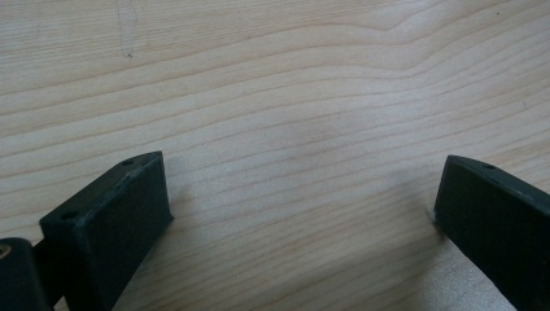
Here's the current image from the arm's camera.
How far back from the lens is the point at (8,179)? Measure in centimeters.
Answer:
Approximately 10.5 centimeters.
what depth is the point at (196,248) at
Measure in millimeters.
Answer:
The depth is 96 millimeters.
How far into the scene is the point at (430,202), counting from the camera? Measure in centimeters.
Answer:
I'd estimate 10.3 centimeters.
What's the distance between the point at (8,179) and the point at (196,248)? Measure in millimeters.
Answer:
Around 77 millimeters.
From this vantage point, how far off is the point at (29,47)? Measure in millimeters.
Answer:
Its depth is about 129 millimeters.
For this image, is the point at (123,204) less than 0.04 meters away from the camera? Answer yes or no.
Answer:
No.
